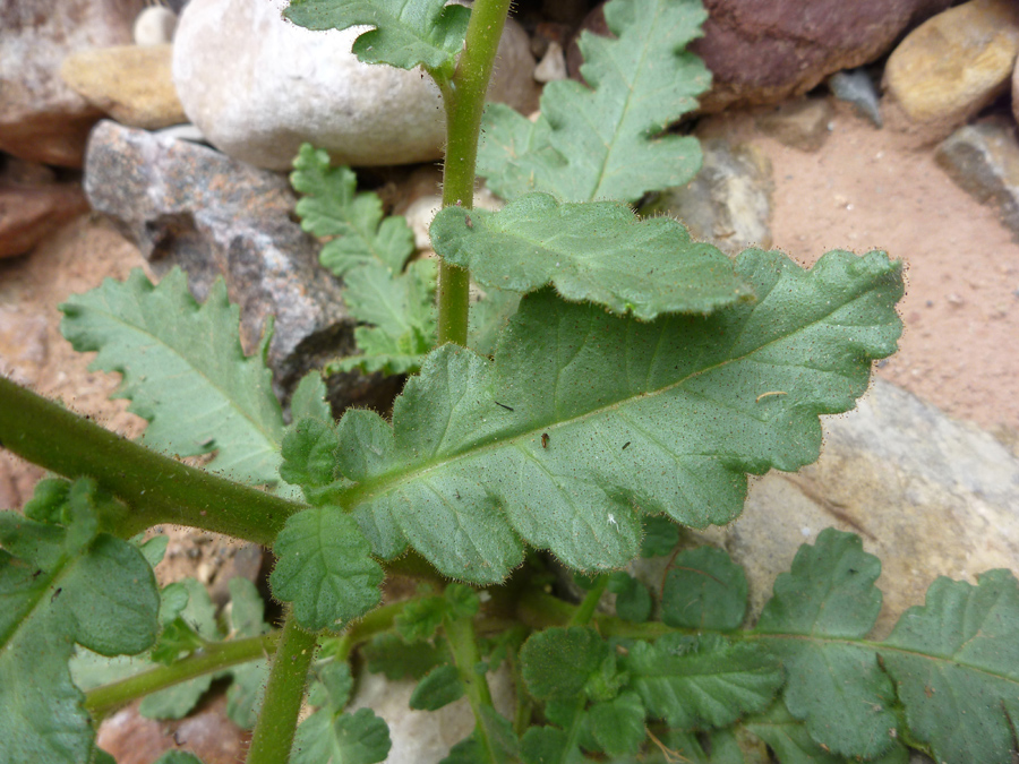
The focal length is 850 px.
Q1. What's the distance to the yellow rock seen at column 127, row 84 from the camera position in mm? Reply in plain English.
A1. Measured from the camera, the yellow rock seen at column 127, row 84 is 206 mm away.

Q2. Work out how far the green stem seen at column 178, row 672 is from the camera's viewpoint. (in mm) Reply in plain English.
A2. The camera is separated from the green stem seen at column 178, row 672 by 140 mm.

